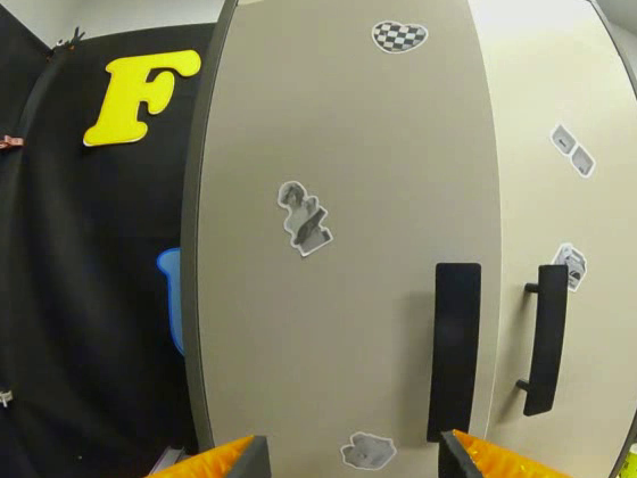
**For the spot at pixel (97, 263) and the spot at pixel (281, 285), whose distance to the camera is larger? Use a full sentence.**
Comparing the spot at pixel (281, 285) and the spot at pixel (97, 263), the more distant object is the spot at pixel (97, 263).

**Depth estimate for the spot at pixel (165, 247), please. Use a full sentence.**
The spot at pixel (165, 247) is at a depth of 82.6cm.

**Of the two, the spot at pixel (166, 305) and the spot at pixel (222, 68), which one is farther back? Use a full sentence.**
Between the spot at pixel (166, 305) and the spot at pixel (222, 68), the one lying at greater depth is the spot at pixel (166, 305).

